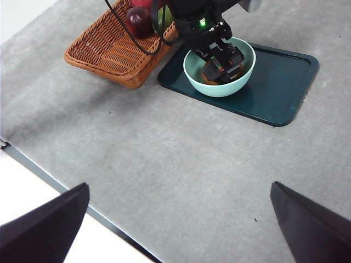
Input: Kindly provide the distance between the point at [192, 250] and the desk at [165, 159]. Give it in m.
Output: 0.140 m
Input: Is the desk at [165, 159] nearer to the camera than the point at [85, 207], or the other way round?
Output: The point at [85, 207]
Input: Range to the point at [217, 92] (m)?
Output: 0.408 m
